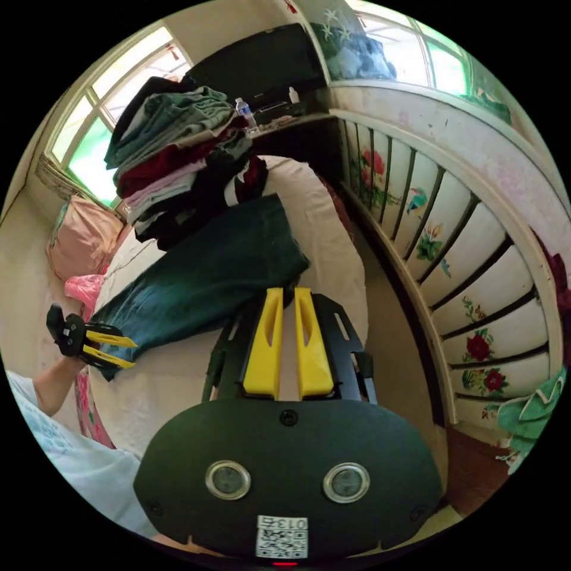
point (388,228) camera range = 31.4in
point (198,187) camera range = 13.0in
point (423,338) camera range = 29.8in
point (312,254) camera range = 12.1in
